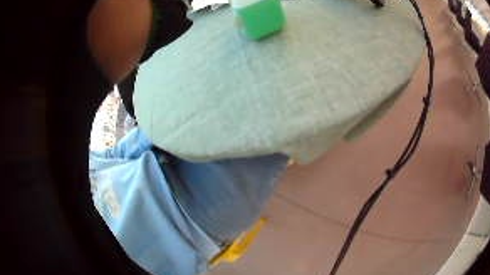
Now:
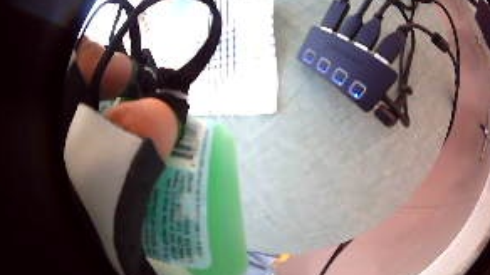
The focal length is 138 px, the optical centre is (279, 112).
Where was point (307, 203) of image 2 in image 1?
[317, 36]
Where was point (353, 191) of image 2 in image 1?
[359, 33]
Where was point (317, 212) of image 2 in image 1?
[327, 45]
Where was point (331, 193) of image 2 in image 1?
[339, 30]
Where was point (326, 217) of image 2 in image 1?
[336, 52]
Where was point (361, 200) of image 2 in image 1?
[369, 44]
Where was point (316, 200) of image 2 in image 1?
[326, 34]
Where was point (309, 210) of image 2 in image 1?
[318, 42]
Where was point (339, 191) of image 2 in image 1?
[347, 30]
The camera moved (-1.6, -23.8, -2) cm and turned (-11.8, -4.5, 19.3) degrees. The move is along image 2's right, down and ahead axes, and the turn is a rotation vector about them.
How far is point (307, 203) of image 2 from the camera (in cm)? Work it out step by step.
Match in image 1: (317, 36)
Lens distortion: too large to triangulate
Estimated depth: about 13.9 cm
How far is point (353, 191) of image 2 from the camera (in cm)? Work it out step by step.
Match in image 1: (359, 33)
Lens distortion: too large to triangulate
Estimated depth: about 12.1 cm
